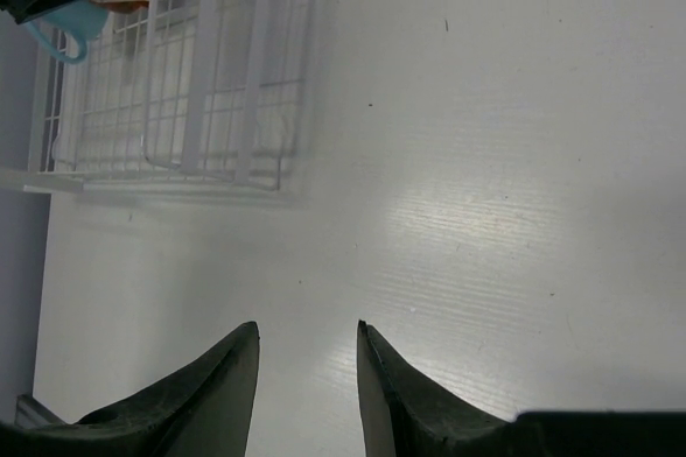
Compared with the jaws, the dish rack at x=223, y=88 is off to the left.
Judging by eye, the dish rack is 47 centimetres from the camera.
